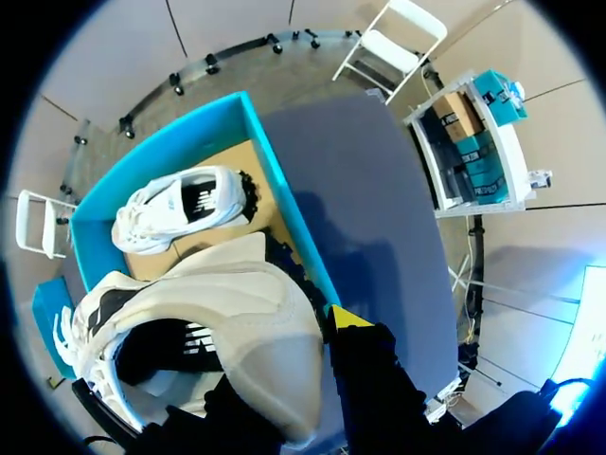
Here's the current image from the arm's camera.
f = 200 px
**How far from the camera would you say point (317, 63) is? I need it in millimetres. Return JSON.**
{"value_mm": 1125}

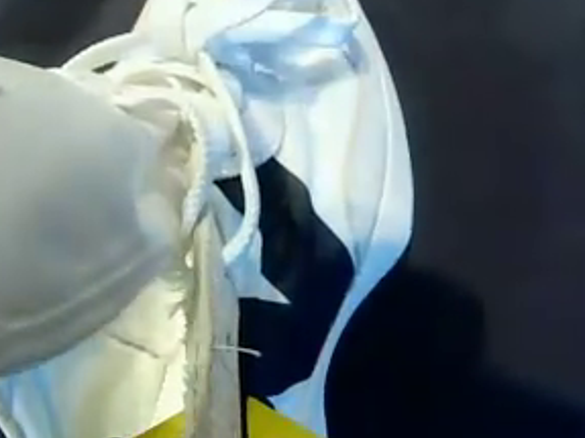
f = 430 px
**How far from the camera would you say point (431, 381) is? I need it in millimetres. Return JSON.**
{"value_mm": 207}

